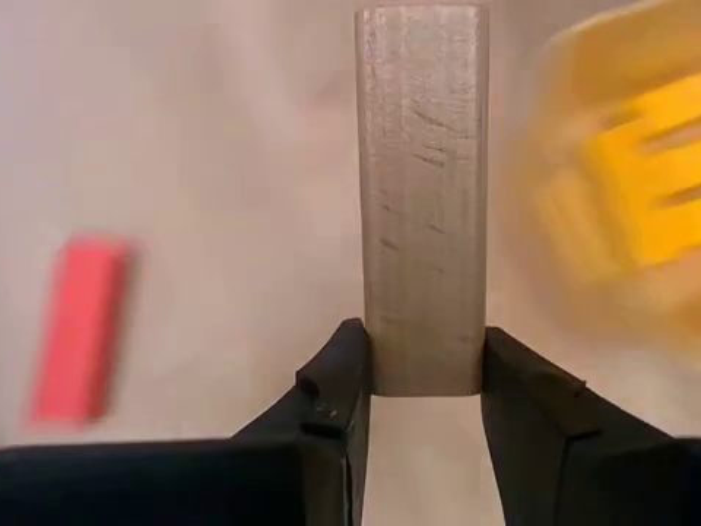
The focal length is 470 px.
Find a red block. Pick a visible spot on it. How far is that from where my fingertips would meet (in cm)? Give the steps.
Where the fingertips would meet: at (434, 350), depth ~ 11.0 cm
Red block: at (70, 396), depth ~ 18.9 cm
Ahead = object depth - fingertip depth = 18.9 - 11.0 = 7.9 cm
Right of the fingertips ~ -13.9 cm
Down from the fingertips ~ 3.3 cm
Distance = sqrt(ahead**2 + right**2 + down**2) = sqrt(7.9**2 + (-13.9)**2 + 3.3**2) = 16.3 cm
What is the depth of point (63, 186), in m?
0.218
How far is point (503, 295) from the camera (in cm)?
24.2
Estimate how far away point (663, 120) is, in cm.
26.6
